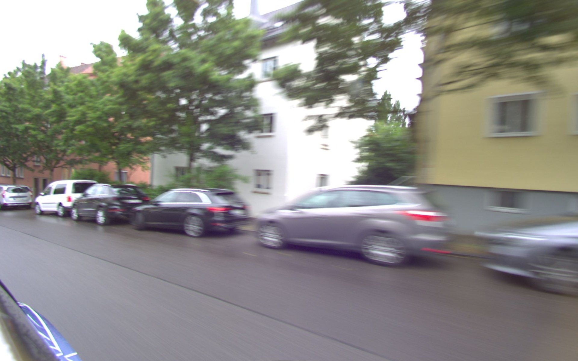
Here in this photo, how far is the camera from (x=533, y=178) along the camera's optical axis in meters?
8.61

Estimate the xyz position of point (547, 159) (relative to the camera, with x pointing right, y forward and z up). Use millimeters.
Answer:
(7383, 8426, 541)

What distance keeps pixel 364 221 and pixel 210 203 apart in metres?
4.66

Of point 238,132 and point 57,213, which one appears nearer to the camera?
point 238,132

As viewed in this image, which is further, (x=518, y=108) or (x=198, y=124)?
(x=198, y=124)

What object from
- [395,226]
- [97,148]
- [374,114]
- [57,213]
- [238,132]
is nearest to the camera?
[395,226]

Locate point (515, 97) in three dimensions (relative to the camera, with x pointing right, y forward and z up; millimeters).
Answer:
(6991, 9074, 2418)

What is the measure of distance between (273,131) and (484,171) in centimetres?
912

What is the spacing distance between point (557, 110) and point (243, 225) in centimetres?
939

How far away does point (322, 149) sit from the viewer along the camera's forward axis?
1726 cm

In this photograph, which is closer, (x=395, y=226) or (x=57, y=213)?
(x=395, y=226)

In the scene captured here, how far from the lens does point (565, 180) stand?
26.8ft

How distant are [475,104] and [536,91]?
59.0 inches

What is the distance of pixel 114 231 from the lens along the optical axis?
10013 millimetres

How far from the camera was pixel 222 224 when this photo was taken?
850 centimetres

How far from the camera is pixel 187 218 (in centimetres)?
896

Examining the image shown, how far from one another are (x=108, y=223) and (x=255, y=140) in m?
7.70

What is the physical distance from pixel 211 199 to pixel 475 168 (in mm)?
8316

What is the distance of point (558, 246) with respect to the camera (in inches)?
160

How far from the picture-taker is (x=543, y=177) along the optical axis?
8.48 metres

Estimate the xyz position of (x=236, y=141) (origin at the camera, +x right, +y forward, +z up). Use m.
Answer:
(-1.98, 12.28, 1.51)

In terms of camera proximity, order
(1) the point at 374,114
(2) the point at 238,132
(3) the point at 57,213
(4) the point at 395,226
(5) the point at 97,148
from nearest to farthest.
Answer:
(4) the point at 395,226
(1) the point at 374,114
(2) the point at 238,132
(3) the point at 57,213
(5) the point at 97,148

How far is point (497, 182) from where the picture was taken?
30.1 ft
